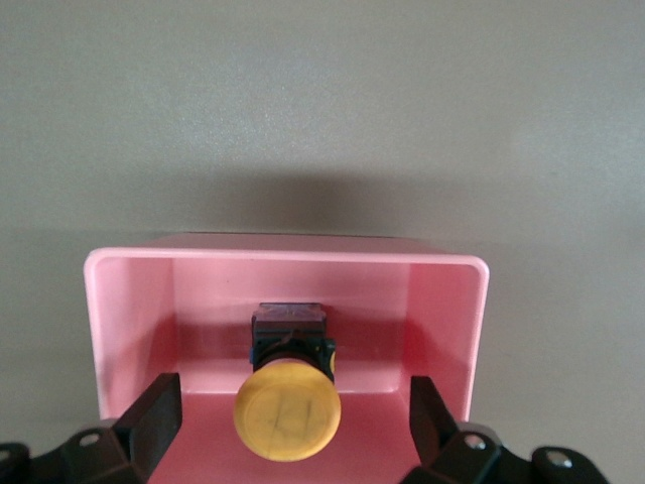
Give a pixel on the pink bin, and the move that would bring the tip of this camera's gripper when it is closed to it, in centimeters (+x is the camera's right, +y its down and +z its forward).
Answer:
[281,256], offset (-0.5, -5.5, -2.3)

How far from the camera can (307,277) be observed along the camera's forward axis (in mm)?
212

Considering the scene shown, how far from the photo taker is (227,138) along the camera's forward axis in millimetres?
197

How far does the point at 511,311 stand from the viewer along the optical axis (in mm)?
229

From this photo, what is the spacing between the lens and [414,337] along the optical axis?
21.0cm

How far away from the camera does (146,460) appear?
0.395ft

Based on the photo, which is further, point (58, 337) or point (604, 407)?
point (604, 407)

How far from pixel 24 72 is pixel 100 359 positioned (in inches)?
5.69

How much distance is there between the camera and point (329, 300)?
216 mm

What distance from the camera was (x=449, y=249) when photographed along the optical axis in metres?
0.218

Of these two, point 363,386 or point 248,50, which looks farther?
point 363,386

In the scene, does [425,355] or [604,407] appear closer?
[425,355]

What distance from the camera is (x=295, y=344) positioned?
16.6 cm

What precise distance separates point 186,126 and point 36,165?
0.252ft

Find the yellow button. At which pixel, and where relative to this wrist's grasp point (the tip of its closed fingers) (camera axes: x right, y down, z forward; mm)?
[287, 411], offset (-2, 0, -26)

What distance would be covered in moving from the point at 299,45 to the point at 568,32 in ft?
0.457

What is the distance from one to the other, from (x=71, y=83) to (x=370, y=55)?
0.479 feet

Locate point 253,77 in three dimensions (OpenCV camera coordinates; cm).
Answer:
(-3.5, -8.2, 19.2)

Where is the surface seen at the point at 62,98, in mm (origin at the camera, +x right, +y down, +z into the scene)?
(-127, -70, 187)
